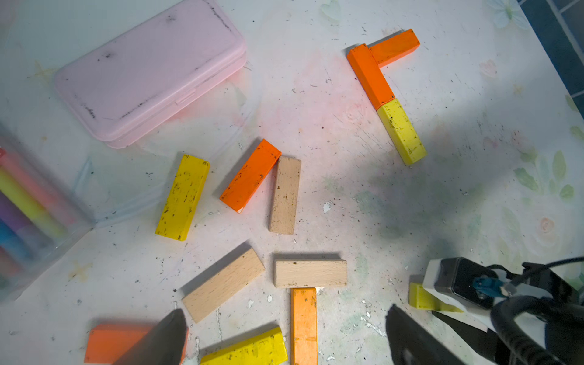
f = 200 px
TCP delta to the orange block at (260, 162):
Left 0.031 meters, up 0.008 meters and forward 0.176 meters.
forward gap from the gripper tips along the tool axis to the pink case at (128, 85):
0.182 meters.
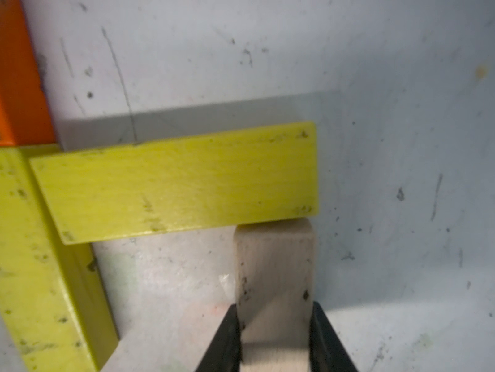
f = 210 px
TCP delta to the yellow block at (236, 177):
Left 0.012 meters, up 0.061 meters and forward 0.002 meters.
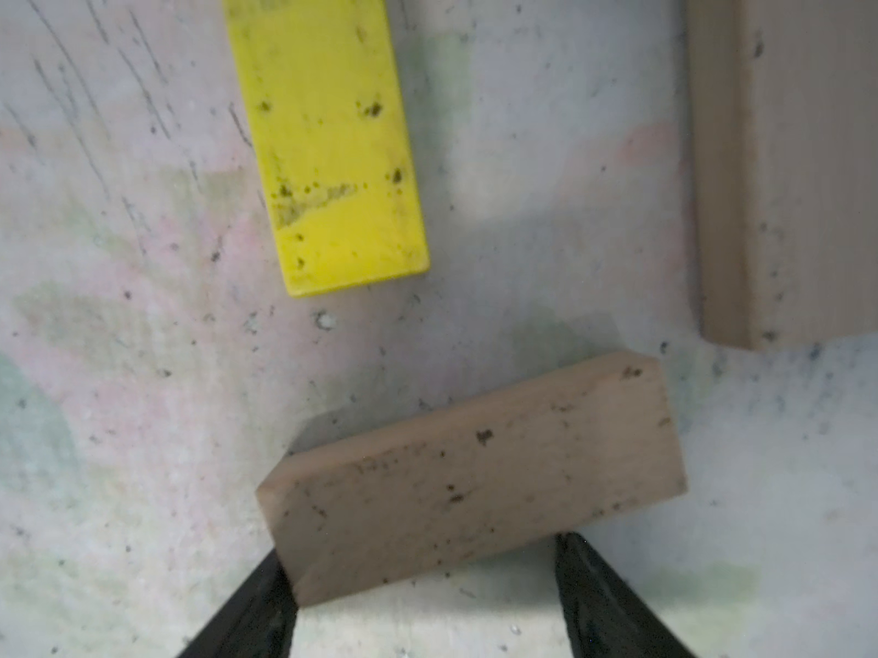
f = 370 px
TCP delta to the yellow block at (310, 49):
Left 0.021 meters, up 0.102 meters and forward 0.020 meters.
